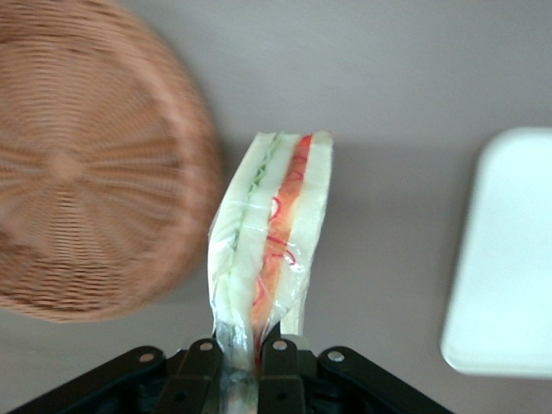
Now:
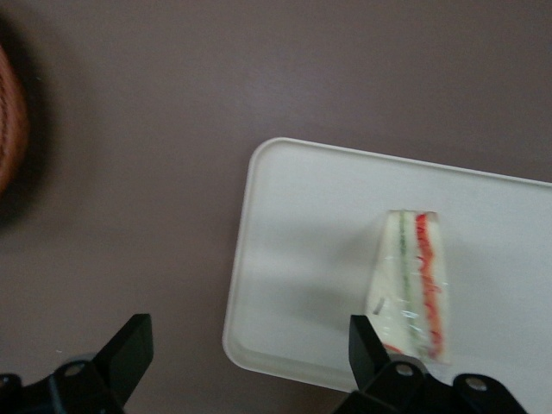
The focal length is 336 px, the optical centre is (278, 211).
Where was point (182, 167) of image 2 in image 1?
[392, 180]
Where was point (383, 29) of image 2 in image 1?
out of view
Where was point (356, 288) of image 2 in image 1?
out of view
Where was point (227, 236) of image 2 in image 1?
[445, 246]
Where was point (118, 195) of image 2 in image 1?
hidden
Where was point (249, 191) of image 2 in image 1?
[475, 195]
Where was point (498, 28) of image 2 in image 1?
out of view
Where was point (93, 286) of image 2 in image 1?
hidden
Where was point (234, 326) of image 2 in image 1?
[452, 332]
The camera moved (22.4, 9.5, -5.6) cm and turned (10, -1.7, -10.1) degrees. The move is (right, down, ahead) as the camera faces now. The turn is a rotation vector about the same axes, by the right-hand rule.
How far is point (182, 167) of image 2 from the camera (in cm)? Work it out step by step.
Same point in image 1: (392, 180)
Lens distortion: small
With the camera's turn undone = (392, 180) rotated by (-10, 1.7, 10.1) degrees = (402, 260)
Disparity in x = 402 - 182 = 220 px
Pixels from centre = 402 - 278 = 124 px
Depth = (focal length × move right - pixels from centre × move ahead) / disparity = (336 × 22.4 - 124 × (-5.6)) / 220 = (7526.4 - (-694.4)) / 220 = 8220.8 / 220 = 37.4 cm
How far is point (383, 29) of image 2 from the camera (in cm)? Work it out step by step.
Same point in image 1: out of view, so can't triangulate
Estimated depth ≈ 32.8 cm
